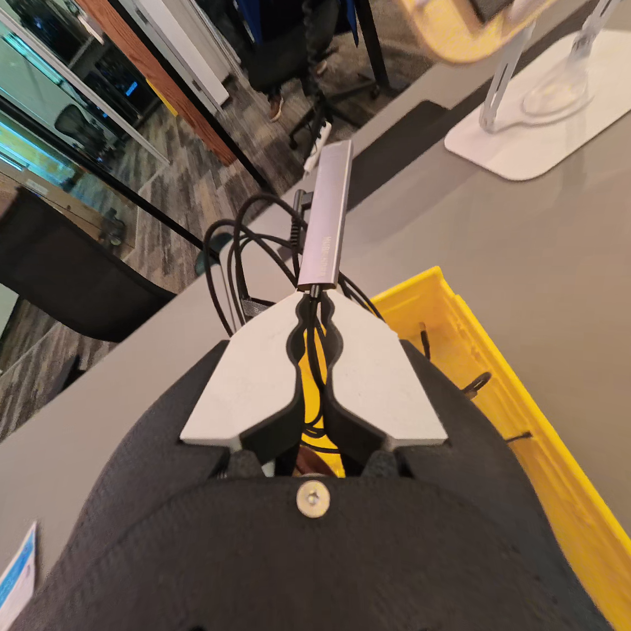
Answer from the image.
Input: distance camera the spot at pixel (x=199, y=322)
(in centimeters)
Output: 58.0
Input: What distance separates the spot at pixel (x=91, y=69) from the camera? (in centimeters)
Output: 435.7
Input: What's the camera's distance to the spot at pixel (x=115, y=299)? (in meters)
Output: 0.876
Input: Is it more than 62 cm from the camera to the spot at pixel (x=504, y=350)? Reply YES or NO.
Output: NO
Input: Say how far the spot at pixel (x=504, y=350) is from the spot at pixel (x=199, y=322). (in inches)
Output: 21.4
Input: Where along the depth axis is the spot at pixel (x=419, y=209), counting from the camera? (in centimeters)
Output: 40.2
